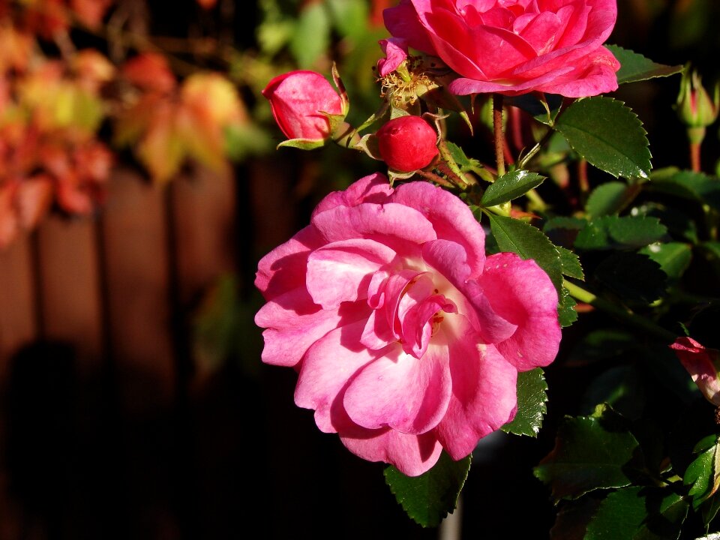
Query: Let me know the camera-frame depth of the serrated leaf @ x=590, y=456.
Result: It's roughly 269 mm from the lens.
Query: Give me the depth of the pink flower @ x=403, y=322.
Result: Estimated at 247 mm.
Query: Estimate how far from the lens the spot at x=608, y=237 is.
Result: I'd estimate 296 mm.
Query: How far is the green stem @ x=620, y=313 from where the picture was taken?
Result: Roughly 278 mm from the viewpoint.
